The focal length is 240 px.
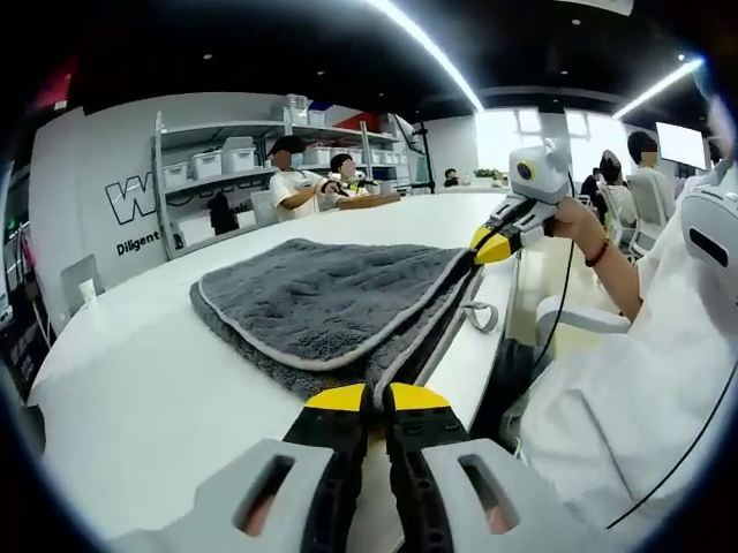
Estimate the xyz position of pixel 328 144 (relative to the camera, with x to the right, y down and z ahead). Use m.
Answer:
(-0.737, -2.141, 3.528)

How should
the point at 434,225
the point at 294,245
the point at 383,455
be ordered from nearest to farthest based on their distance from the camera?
the point at 383,455, the point at 294,245, the point at 434,225

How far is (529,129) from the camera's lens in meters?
3.908

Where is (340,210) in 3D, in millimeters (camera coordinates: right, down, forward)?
(-193, -389, 1404)

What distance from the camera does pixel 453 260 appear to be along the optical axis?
242 millimetres

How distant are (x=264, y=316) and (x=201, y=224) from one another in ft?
7.769

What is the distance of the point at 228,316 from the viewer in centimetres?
20.1

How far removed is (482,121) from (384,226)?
5547mm

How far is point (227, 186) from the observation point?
2317 millimetres

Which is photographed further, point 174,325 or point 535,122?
point 535,122

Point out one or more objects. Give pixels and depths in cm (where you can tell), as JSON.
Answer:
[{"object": "counter", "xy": [138, 380]}, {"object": "towel", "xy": [329, 290], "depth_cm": 22.5}]

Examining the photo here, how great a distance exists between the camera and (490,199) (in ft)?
3.640

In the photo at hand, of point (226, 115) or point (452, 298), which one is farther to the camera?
point (226, 115)

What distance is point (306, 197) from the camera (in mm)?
1500

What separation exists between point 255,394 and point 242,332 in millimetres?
55

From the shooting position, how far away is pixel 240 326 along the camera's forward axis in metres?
0.176

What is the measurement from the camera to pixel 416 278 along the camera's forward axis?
225 mm

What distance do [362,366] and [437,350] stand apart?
5.5 centimetres
